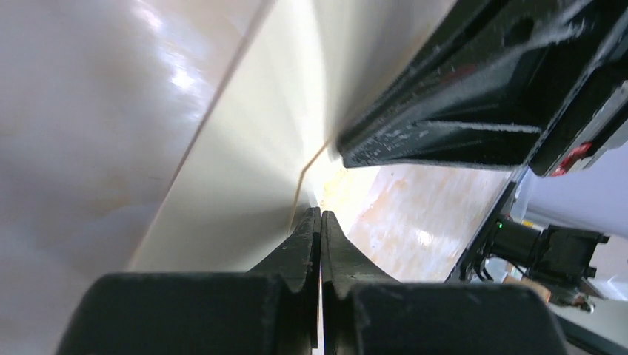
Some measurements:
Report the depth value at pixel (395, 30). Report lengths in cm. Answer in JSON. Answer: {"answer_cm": 15.7}
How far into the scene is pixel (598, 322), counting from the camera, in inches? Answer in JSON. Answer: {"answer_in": 140.4}
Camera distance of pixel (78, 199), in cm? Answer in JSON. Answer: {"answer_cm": 8.1}
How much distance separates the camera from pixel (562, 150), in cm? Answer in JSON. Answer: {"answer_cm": 12.3}
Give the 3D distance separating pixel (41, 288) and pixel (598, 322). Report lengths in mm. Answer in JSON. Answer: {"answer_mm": 5000}
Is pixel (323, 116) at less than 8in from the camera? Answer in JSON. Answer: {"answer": true}
